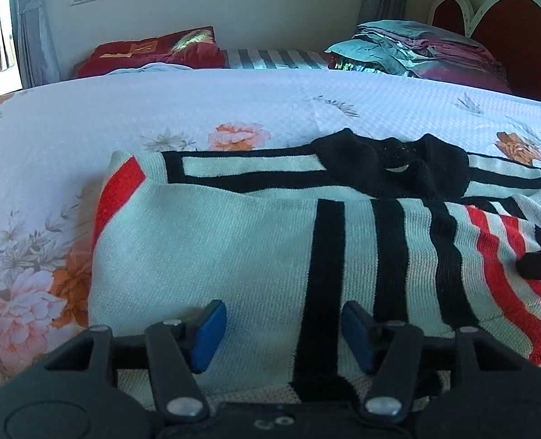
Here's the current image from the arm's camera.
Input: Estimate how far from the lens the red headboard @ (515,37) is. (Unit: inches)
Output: around 38.9 inches
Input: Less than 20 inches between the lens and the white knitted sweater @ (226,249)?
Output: yes
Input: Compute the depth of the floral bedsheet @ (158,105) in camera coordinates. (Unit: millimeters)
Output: around 346 millimeters
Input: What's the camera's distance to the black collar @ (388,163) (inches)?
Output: around 10.6 inches
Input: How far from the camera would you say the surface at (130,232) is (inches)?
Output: around 6.9 inches
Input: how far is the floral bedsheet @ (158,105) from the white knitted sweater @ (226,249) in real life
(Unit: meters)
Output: around 0.240 meters
